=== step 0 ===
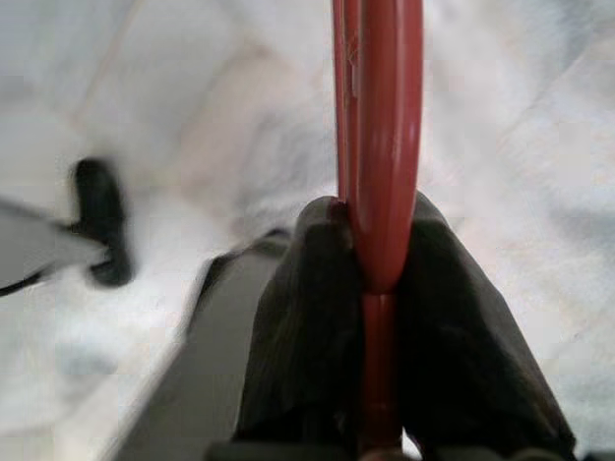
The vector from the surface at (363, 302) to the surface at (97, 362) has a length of 27.9 inches.
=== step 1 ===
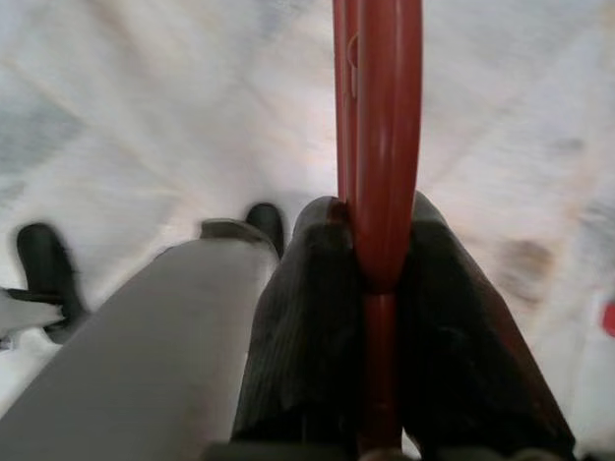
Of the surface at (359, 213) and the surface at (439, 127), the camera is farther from the surface at (439, 127).
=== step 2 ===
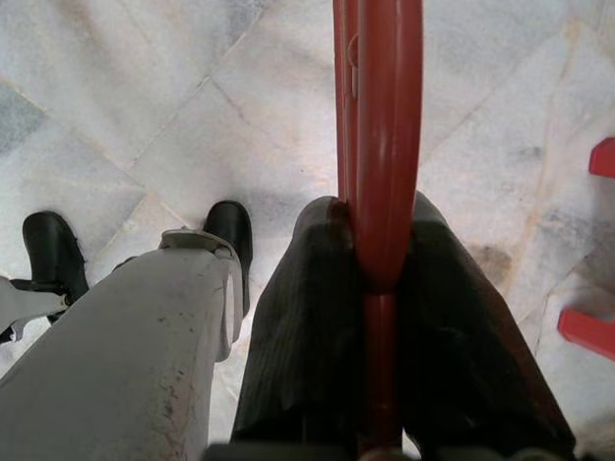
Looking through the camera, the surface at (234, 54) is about 23.5 inches away.
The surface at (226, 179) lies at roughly 24.4 inches from the camera.
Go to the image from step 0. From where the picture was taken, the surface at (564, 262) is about 25.5 inches away.
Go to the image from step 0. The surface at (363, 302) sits 2.5 inches from the camera.
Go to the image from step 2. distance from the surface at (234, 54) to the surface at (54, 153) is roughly 12.2 inches
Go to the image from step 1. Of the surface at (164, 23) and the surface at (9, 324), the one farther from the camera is the surface at (164, 23).
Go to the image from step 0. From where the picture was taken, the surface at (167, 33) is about 22.5 inches away.
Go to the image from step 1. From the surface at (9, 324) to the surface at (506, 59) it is 32.4 inches.
